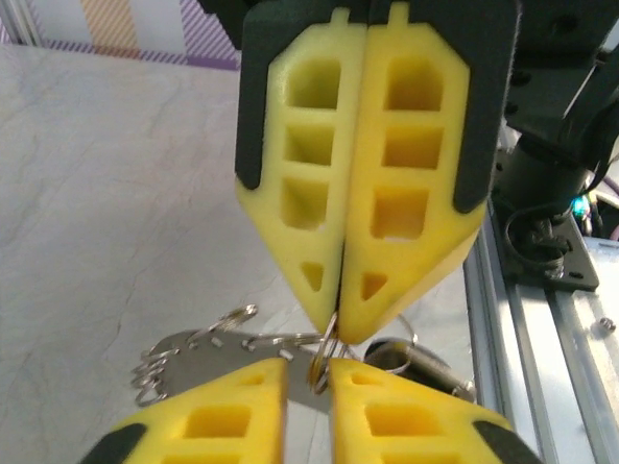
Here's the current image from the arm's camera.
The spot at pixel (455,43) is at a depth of 2.8 inches.
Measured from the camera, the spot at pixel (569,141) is 11.5 inches away.
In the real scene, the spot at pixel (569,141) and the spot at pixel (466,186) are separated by 10.9 inches, point to point.
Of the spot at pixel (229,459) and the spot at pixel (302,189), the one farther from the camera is the spot at pixel (302,189).
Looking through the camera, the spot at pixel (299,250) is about 3.3 inches away.
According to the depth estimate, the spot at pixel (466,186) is 2.9 inches from the camera.
